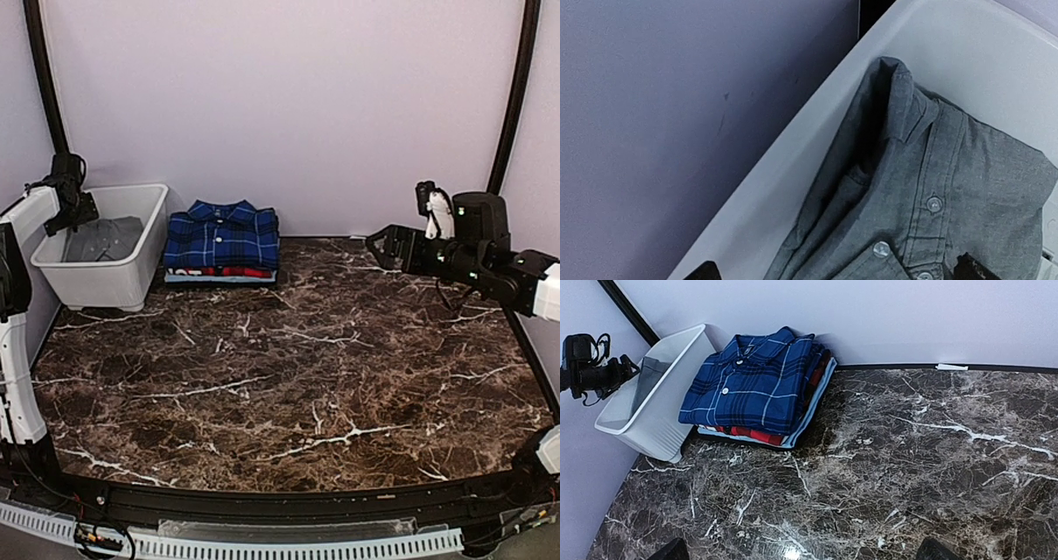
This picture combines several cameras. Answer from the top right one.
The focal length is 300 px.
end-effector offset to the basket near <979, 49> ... 92 millimetres to the right / 58 millimetres up / 115 millimetres forward
